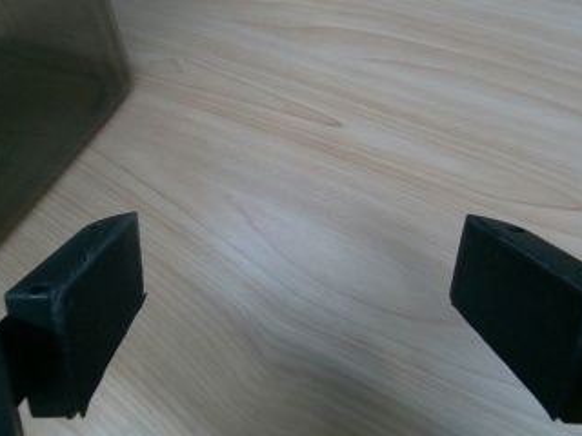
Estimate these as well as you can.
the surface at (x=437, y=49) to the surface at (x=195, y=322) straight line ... 7.0 in
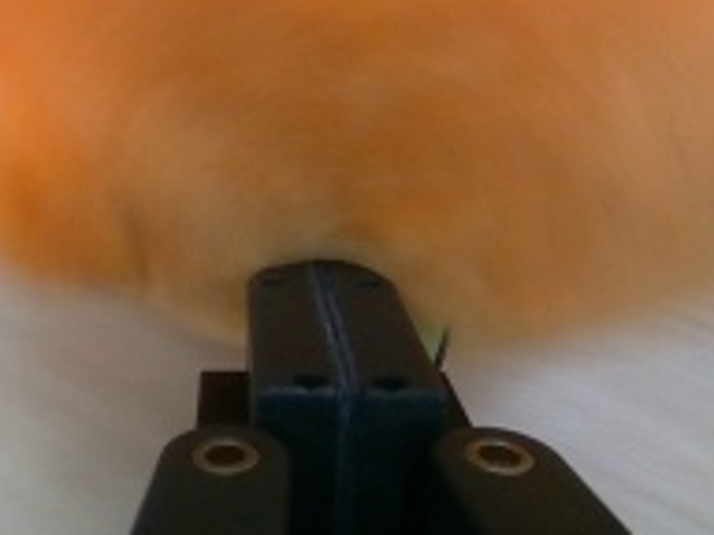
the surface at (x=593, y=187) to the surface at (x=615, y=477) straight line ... 2.2 in
